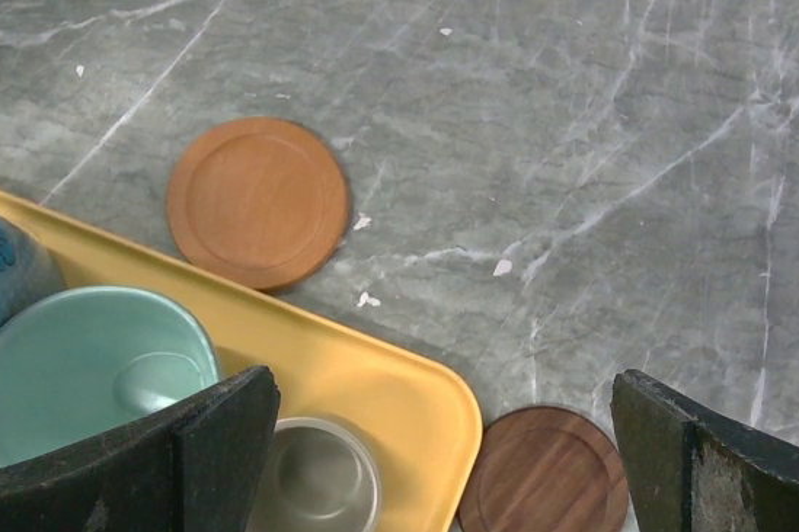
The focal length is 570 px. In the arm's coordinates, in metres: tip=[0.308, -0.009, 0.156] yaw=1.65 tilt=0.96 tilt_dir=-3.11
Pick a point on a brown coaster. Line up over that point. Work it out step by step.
Brown coaster: at (546, 496)
Spot straight below the gripper: (437, 364)
Error right in the image: about 0.057 m
Error up in the image: about -0.068 m
Image right, in the arm's axes = (cos(yaw), sin(yaw)) = (cos(1.65), sin(1.65)) = (-0.079, 0.997)
Image up, in the arm's axes = (-sin(yaw), cos(yaw)) = (-0.997, -0.079)
Move = error right * image right + error up * image up = 0.057 * (-0.079, 0.997) + (-0.068) * (-0.997, -0.079) = (0.063, 0.062) m
Goal = tip + move = (0.308, -0.009) + (0.063, 0.062) = (0.371, 0.053) m
Length of the move = sqrt(0.063^2 + 0.062^2) = 0.088 m
Already lined up (within 0.02 m)? 0.088 >= 0.02, so no
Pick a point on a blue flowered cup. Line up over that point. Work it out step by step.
Blue flowered cup: at (25, 273)
Spot straight below the gripper: (437, 364)
Error right in the image: about -0.174 m
Error up in the image: about 0.037 m
Image right, in the arm's axes = (cos(yaw), sin(yaw)) = (cos(1.65), sin(1.65)) = (-0.079, 0.997)
Image up, in the arm's axes = (-sin(yaw), cos(yaw)) = (-0.997, -0.079)
Move = error right * image right + error up * image up = -0.174 * (-0.079, 0.997) + 0.037 * (-0.997, -0.079) = (-0.023, -0.176) m
Goal = tip + move = (0.308, -0.009) + (-0.023, -0.176) = (0.285, -0.185) m
Length of the move = sqrt((-0.023)^2 + (-0.176)^2) = 0.177 m
Already lined up (within 0.02 m)? 0.177 >= 0.02, so no
